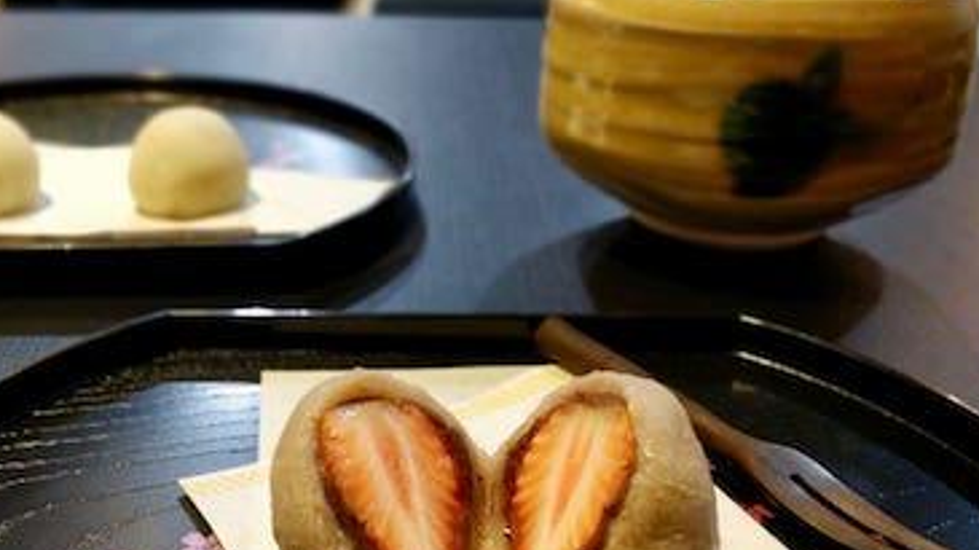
**please estimate depth for the beige napkin seen at (73, 207)
Answer in cm.**
48.9cm

**Give me the direct distance from the wooden fork seen at (787, 473) to the beige napkin seen at (73, 207). Answer in cm.**
21.2cm

**Tell me how far into the scene the matcha tea bowl seen at (755, 79) sits, measured from the camera. Answer in cm.**
42.4cm

**From the camera's point of view, which is nearer: point (741, 87) or point (312, 543)?**
Point (312, 543)

**Can you tell how far the wooden fork seen at (787, 473) is from the camera in cm?**
37.5cm

**how far is point (741, 87) from the matcha tea bowl seen at (755, 79) in real life
Answer in cm.**
0.4cm

**How far do you reckon point (312, 543) is from point (811, 409) in cm?**
13.0cm

**Let me know the depth of point (811, 409). Answer in cm.**
40.4cm

